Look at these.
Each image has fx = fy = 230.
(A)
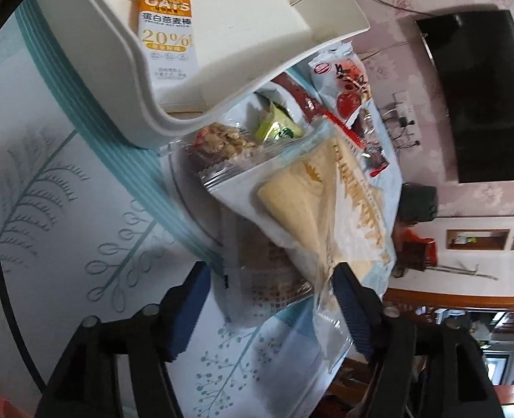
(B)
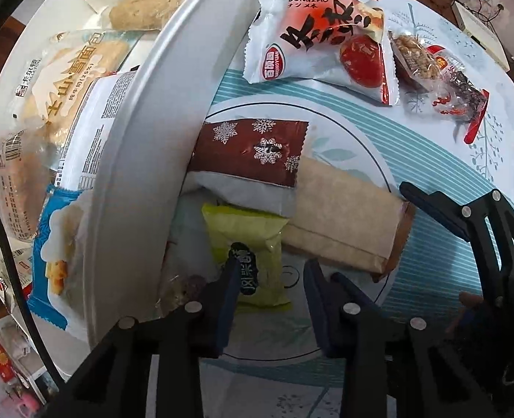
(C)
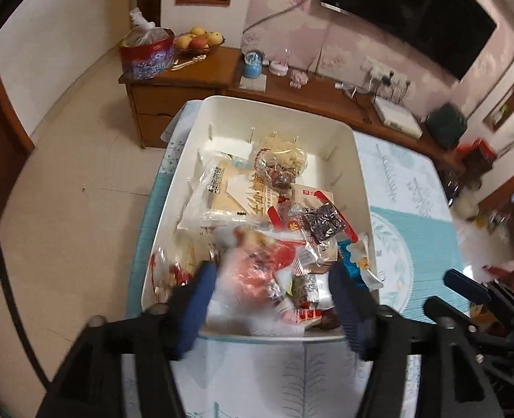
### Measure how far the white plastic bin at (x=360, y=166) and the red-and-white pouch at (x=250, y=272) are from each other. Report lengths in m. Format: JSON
{"estimate_m": 0.227}

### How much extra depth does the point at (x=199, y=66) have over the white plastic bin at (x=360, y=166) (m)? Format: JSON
{"estimate_m": 0.512}

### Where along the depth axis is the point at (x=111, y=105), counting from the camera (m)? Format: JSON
{"estimate_m": 1.265}

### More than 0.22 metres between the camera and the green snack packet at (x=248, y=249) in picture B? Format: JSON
{"estimate": false}

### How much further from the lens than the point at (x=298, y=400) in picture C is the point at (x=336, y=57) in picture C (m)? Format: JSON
{"estimate_m": 0.848}

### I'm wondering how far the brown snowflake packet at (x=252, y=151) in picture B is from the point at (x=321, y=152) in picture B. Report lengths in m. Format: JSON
{"estimate_m": 0.050}

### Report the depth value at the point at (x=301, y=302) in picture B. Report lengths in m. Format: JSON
{"estimate_m": 0.148}

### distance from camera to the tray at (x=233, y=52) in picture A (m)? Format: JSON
{"estimate_m": 0.169}

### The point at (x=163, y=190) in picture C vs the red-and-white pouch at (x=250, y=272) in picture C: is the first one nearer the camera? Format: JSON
{"estimate": false}

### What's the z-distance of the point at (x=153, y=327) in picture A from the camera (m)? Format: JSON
{"estimate_m": 0.068}

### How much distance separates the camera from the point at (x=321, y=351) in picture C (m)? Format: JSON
{"estimate_m": 0.254}

